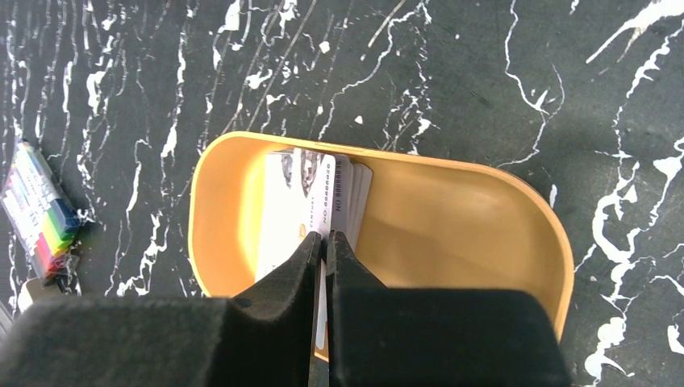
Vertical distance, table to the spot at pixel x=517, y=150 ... 0.00 m.
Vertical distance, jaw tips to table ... 0.05 m.
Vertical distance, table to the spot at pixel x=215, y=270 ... 0.03 m.
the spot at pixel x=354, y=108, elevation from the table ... 0.00 m.
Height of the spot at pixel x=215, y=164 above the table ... 0.04 m.
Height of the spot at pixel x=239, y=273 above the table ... 0.02 m.
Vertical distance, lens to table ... 0.18 m.
